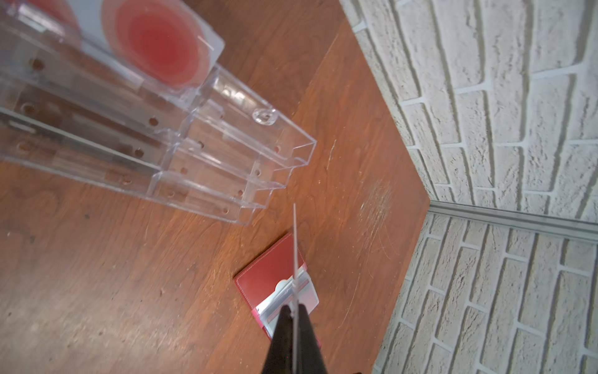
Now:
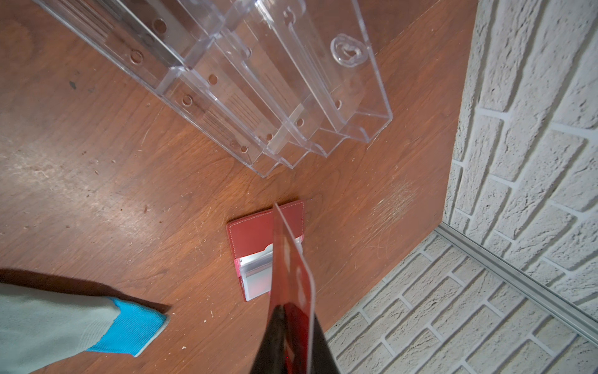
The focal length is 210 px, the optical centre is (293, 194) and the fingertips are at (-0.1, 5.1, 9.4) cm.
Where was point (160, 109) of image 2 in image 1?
[152, 207]
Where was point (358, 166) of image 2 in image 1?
[326, 186]
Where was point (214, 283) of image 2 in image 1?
[241, 343]
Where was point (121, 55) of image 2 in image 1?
[116, 182]
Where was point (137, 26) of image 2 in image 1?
[123, 159]
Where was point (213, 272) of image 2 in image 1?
[237, 331]
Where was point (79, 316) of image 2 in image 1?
out of view
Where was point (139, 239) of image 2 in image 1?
[162, 323]
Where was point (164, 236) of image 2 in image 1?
[183, 312]
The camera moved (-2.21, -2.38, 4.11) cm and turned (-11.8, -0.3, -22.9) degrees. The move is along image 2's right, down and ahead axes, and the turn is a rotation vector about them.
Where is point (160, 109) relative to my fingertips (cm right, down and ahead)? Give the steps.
In image 1: (152, 207)
Lens distortion: small
Corrected for the turn = (152, 207) rotated by (11.8, 0.3, 22.9) degrees = (163, 107)
Shift in x = 163 − 160 = 3 px, too small to triangulate
Depth by eye ≈ 16.3 cm
Right of the camera ≈ -10.4 cm
Down from the camera ≈ -6.2 cm
Offset = (right, down, depth) − fingertips = (-10.4, -6.2, 16.3) − (-0.1, 5.1, 9.4) = (-10.3, -11.3, 6.9) cm
Is that point where the fingertips would close? no
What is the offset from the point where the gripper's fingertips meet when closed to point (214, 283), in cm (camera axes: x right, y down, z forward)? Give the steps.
In image 1: (241, 343)
Lens distortion: small, but non-square pixels can throw off triangulation
Depth by eye ≈ 28.8 cm
Right of the camera ≈ -10.9 cm
Down from the camera ≈ 11.4 cm
Offset = (right, down, depth) − fingertips = (-10.9, 11.4, 28.8) − (-0.1, 5.1, 9.4) = (-10.8, 6.3, 19.4) cm
Is that point where the fingertips would close? no
